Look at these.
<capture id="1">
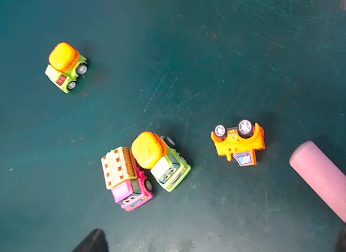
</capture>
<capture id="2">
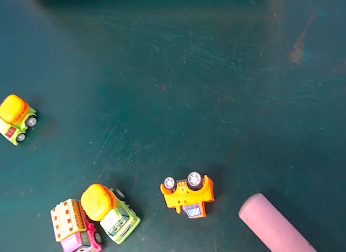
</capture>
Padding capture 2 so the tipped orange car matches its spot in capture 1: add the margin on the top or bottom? bottom
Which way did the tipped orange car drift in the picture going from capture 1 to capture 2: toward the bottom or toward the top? toward the bottom
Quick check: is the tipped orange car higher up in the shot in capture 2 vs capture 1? no
